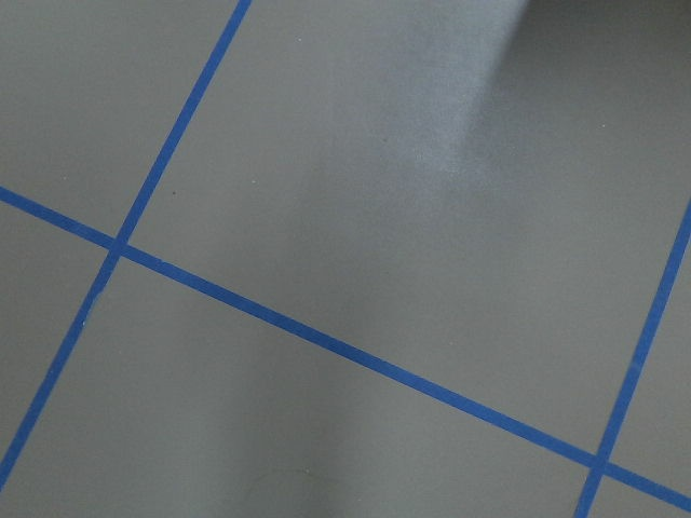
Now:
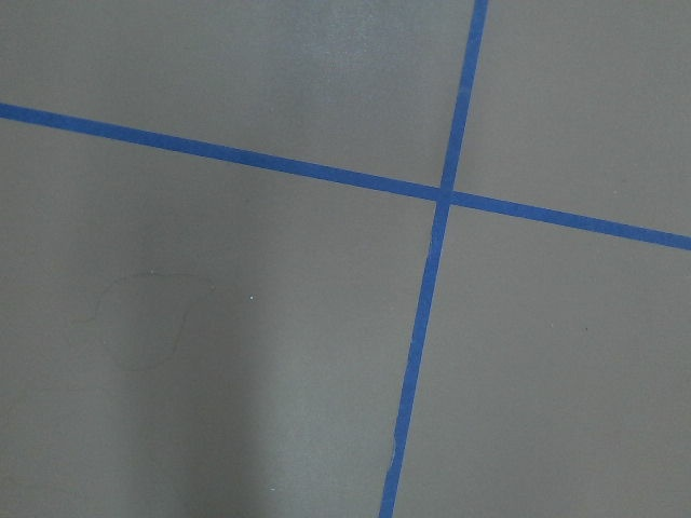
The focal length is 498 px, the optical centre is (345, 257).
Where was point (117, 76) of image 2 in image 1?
[321, 285]
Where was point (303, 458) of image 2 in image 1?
out of view
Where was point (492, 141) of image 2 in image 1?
[655, 422]
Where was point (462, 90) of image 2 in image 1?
[633, 365]
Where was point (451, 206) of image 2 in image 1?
[604, 477]
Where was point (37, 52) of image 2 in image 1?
[259, 250]
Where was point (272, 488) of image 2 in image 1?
out of view
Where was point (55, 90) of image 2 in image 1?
[266, 285]
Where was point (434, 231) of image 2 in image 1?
[582, 497]
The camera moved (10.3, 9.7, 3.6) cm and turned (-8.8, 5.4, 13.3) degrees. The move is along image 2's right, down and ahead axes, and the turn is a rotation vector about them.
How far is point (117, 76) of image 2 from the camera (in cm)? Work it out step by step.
Match in image 1: (321, 285)
Lens distortion: small
Corrected for the turn = (321, 285) rotated by (8.8, -5.4, -13.3) degrees = (272, 219)
Shift in x = 272 - 117 = 155 px
Pixels from centre = 272 - 345 = -73 px
Depth = (focal length · move right - pixels from centre · move ahead) / shift = (498 · 10.3 - (-73) · 3.6) / 155 = (5129.4 - (-262.8)) / 155 = 5392.2 / 155 = 34.8 cm
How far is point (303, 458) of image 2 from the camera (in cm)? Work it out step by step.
Match in image 1: out of view, so can't triangulate
Depth ≈ 36.4 cm
